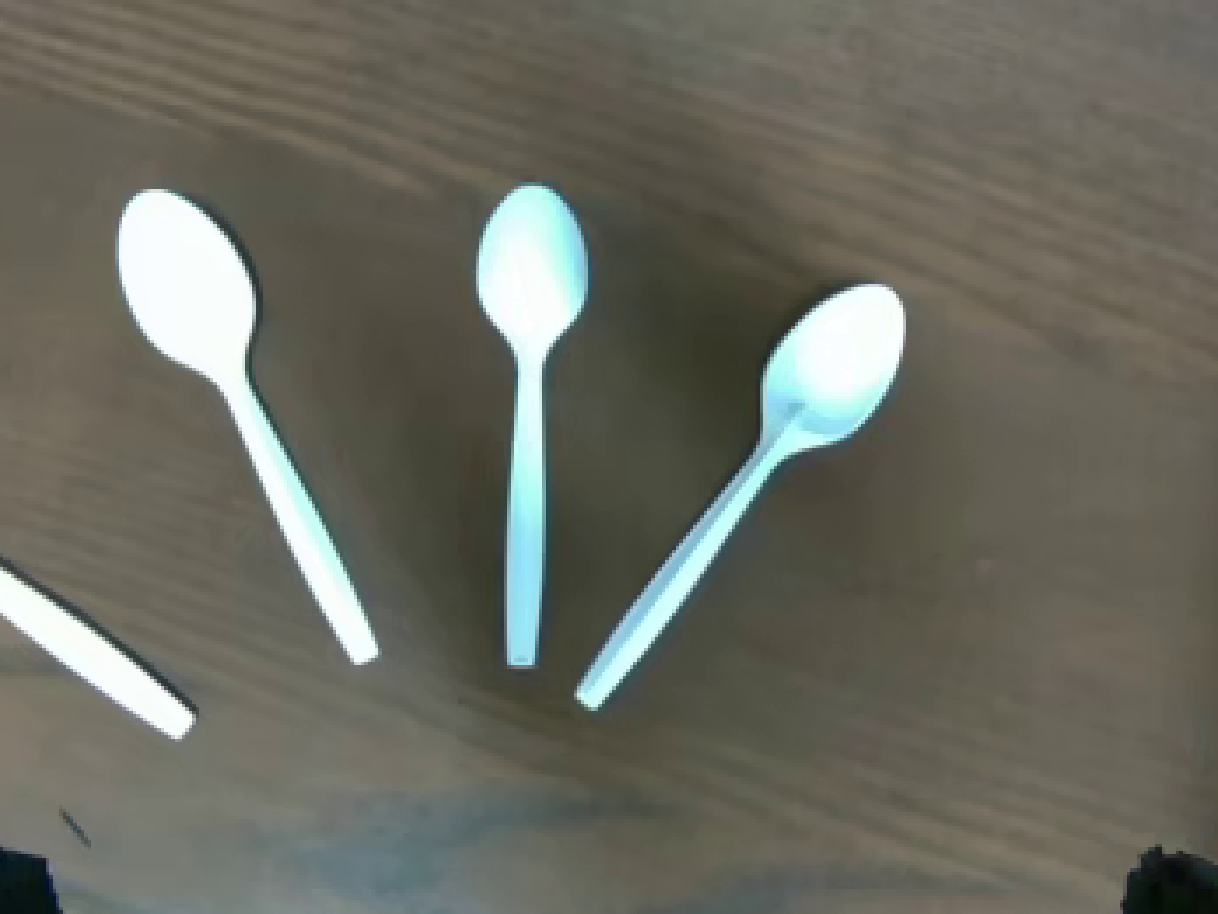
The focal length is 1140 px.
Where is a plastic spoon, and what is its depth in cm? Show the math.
Pixel: (187, 281)
Edges: (141, 192), (372, 656)
Size in pixels = √((372 - 141)² + (656 - 192)²) = 518 px
Physical size ≈ 16.9 cm
Distance from the camera = focal length × physical size / size in pixels = 1140 × 16.9 / 518 = 37.2 cm
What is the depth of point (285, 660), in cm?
34.5
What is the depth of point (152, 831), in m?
0.329
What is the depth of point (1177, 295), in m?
0.403
